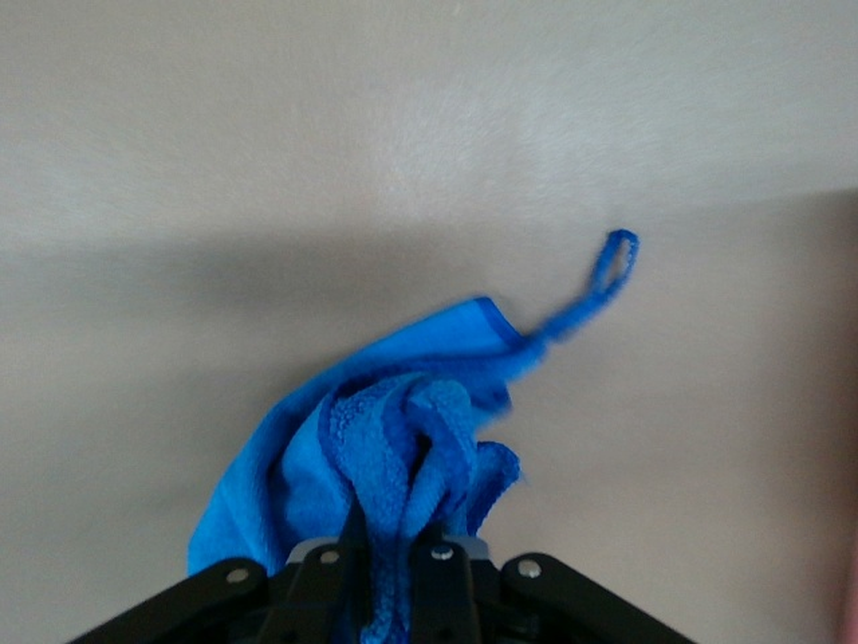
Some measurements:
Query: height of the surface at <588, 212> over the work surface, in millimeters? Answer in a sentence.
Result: Relative to the work surface, the height of the surface at <588, 212> is 0 mm.
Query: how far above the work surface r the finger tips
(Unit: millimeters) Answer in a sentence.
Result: To bring its tips level with the work surface, the hand must descend 36 mm.
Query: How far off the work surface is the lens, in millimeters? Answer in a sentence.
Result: The camera is 182 mm above the work surface.
